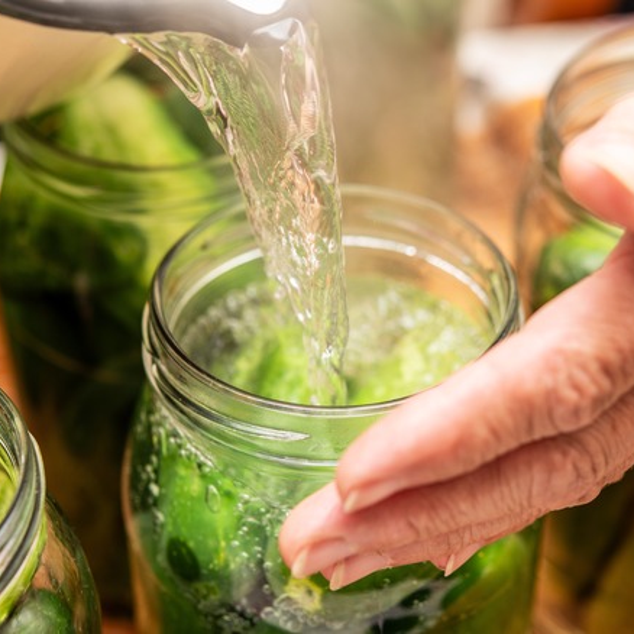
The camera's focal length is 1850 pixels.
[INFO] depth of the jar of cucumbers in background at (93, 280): 50 cm
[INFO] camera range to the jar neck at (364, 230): 47 cm
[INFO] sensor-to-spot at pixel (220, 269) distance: 46 cm
